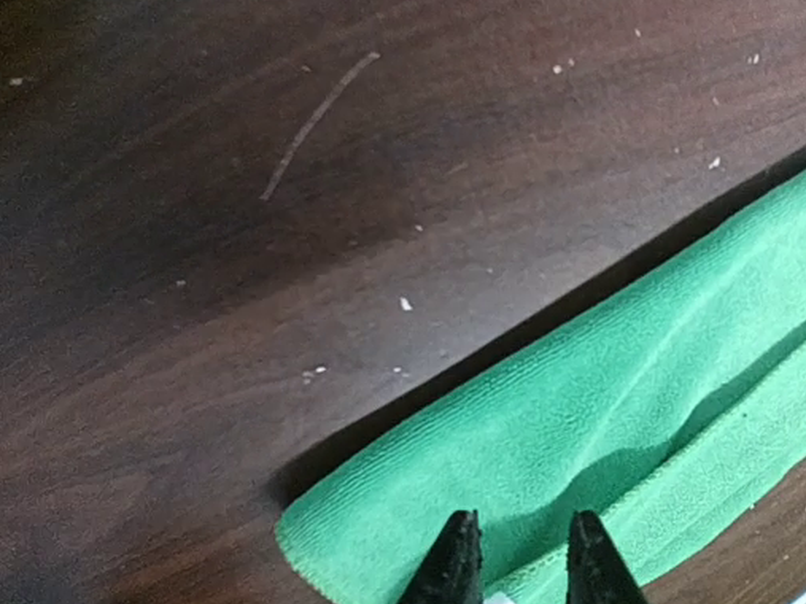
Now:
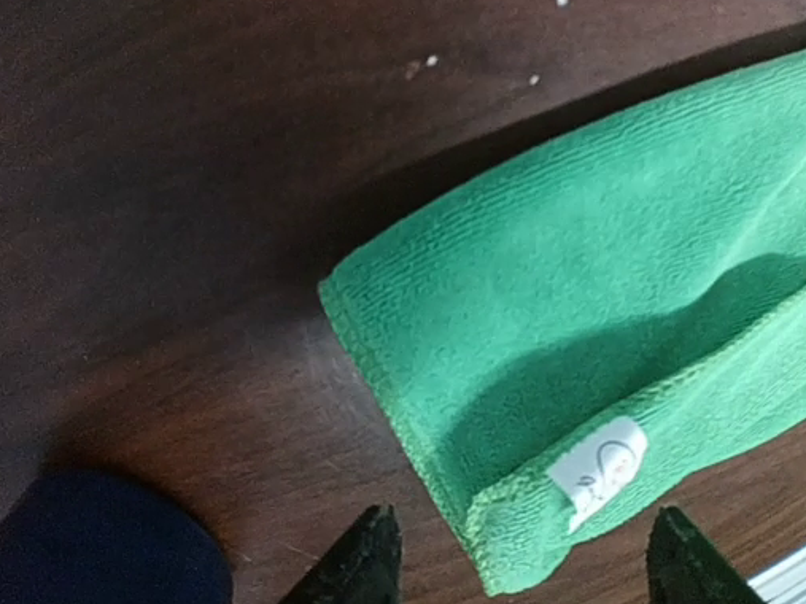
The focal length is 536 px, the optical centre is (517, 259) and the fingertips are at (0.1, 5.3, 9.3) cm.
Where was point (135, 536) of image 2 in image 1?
out of view
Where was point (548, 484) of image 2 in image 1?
out of view
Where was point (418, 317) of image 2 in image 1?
[341, 544]
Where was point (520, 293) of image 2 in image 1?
[415, 514]
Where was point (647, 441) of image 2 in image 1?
out of view
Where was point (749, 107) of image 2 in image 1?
[569, 361]
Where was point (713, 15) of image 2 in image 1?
[536, 283]
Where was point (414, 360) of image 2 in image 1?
[345, 568]
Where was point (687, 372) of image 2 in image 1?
[547, 558]
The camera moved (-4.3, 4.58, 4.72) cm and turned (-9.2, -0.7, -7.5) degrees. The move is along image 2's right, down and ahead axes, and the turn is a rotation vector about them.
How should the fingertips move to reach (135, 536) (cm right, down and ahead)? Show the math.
Match in image 1: out of view, so can't triangulate
Depth: about 11.3 cm
Right of the camera: about -11.0 cm
Down from the camera: about 8.0 cm
Offset = (right, down, depth) - fingertips = (-11.0, 8.0, 11.3) - (0.1, 5.3, 9.3) = (-11.1, 2.7, 2.0) cm
Between the fingers? no
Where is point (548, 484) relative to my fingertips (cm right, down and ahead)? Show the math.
Match in image 1: out of view, so can't triangulate
Depth: about 12.2 cm
Right of the camera: about 0.8 cm
Down from the camera: about 5.5 cm
Offset = (right, down, depth) - fingertips = (0.8, 5.5, 12.2) - (0.1, 5.3, 9.3) = (0.7, 0.2, 2.9) cm
Between the fingers? no
